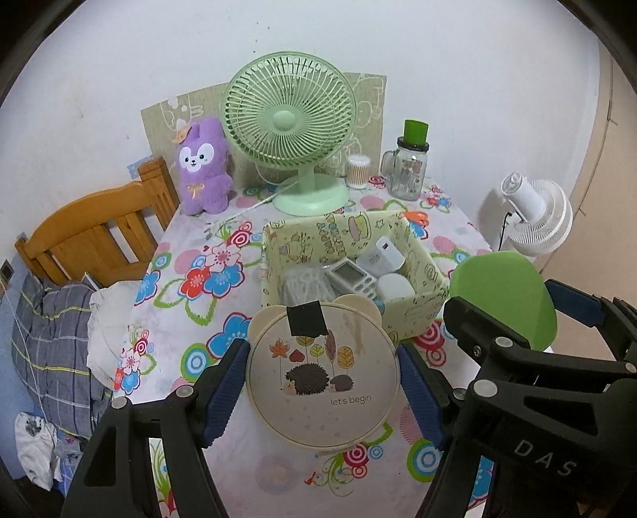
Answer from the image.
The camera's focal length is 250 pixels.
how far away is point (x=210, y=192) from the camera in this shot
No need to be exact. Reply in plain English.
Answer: The camera is separated from point (x=210, y=192) by 48 cm.
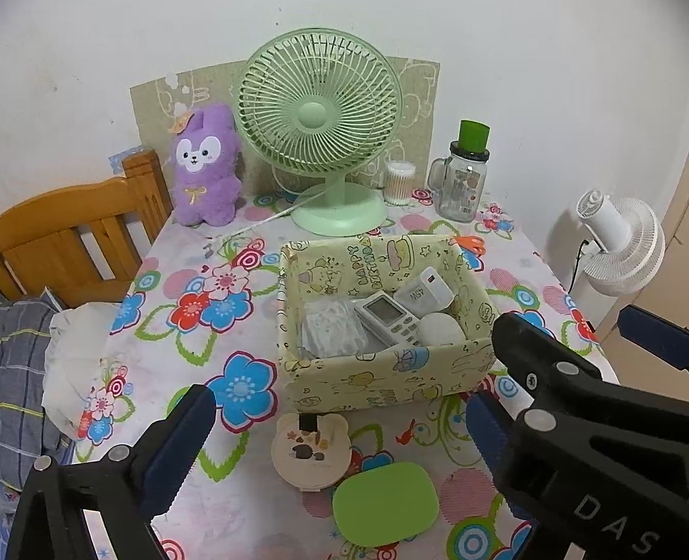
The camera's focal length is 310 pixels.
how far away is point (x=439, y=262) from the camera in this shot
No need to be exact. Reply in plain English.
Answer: The camera is separated from point (x=439, y=262) by 36 cm.
